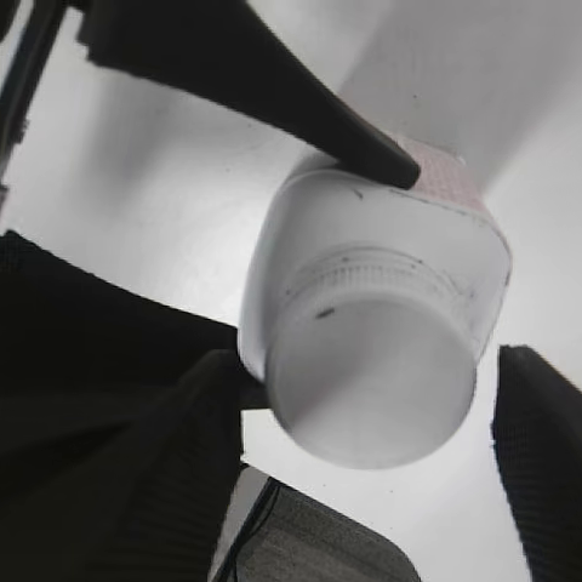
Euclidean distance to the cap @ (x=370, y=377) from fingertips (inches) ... 0.7
